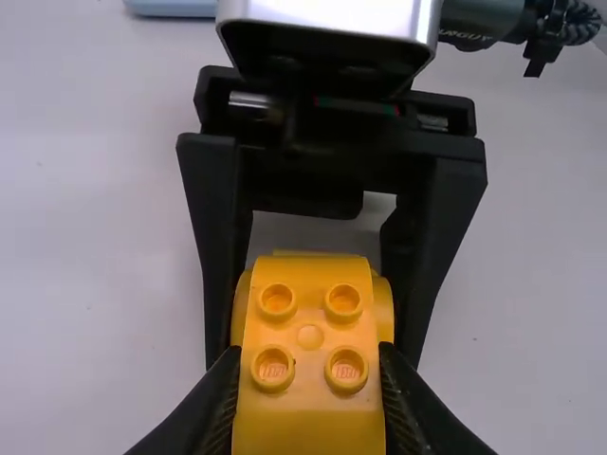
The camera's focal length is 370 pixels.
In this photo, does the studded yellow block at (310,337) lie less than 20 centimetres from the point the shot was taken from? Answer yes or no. Yes.
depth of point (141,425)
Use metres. 0.128
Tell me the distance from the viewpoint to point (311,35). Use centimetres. 7.4
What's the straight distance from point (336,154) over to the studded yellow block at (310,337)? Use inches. 2.4
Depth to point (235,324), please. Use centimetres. 9.7
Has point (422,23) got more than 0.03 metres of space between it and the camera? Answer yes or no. Yes.
